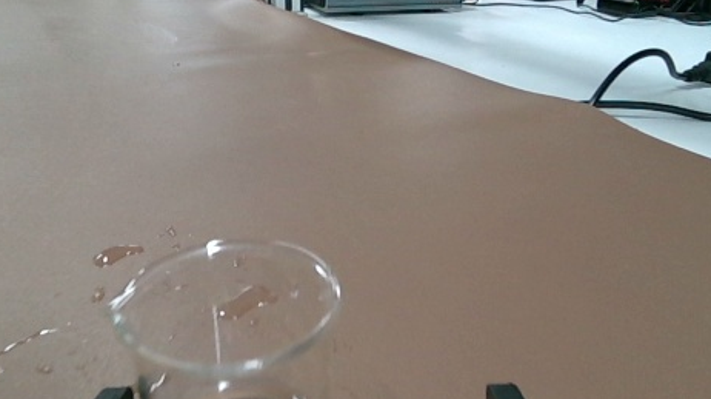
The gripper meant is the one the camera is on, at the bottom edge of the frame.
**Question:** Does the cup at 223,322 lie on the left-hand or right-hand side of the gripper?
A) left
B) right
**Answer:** A

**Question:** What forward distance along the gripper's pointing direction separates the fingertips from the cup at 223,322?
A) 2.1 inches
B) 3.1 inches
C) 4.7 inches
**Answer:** A

